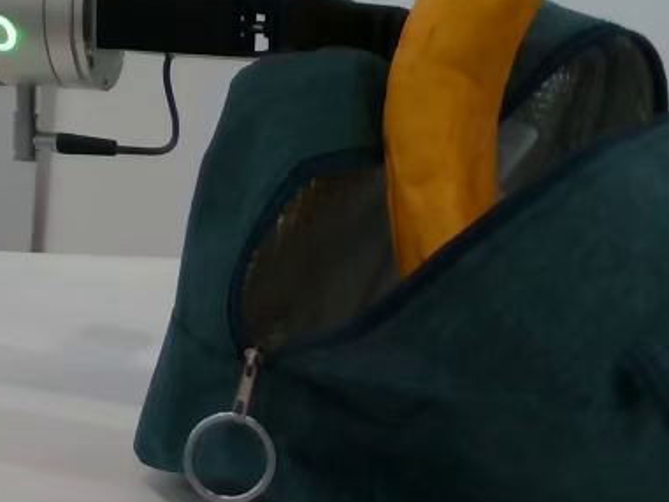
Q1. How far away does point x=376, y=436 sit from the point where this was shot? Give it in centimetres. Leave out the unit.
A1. 34.2

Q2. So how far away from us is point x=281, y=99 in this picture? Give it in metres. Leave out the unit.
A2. 0.364

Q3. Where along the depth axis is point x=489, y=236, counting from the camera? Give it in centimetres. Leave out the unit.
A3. 30.0

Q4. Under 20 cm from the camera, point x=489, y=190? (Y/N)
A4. N

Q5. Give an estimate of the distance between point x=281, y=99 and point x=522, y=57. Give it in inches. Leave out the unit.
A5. 3.3

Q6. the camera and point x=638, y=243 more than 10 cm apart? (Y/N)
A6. Y

